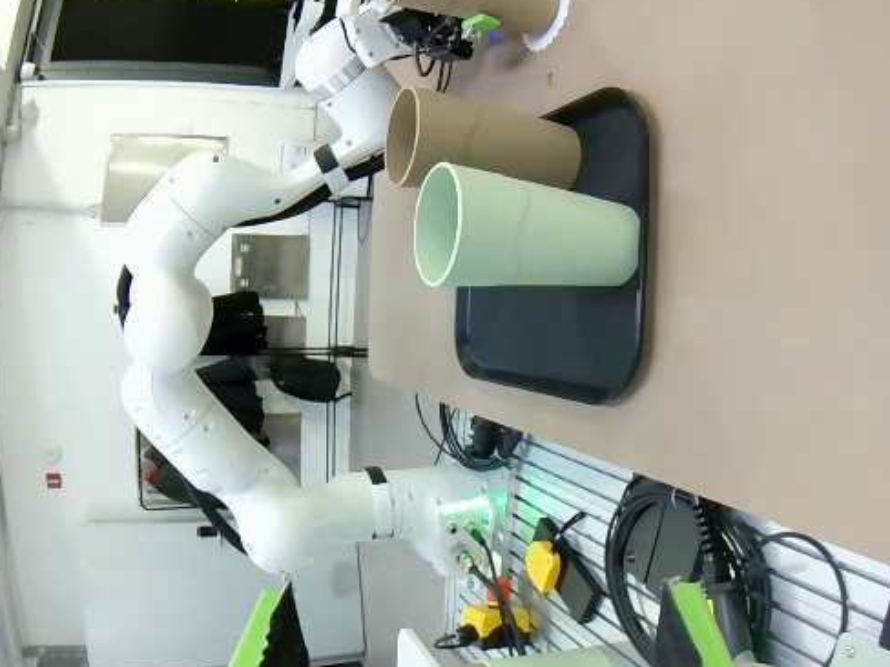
Query: Whats the length of the mint cup at pixel x=489, y=230
Give it in centimetres. Just the number.
Result: 17.0
Query: How wide is the mint cup at pixel x=489, y=230, for grasping purposes (centimetres)? Just the number.
Result: 7.3
Query: Say how far the mint cup at pixel x=489, y=230 is from the tan cup at pixel x=433, y=126. Give it in centimetres. Just the number.
Result: 12.7
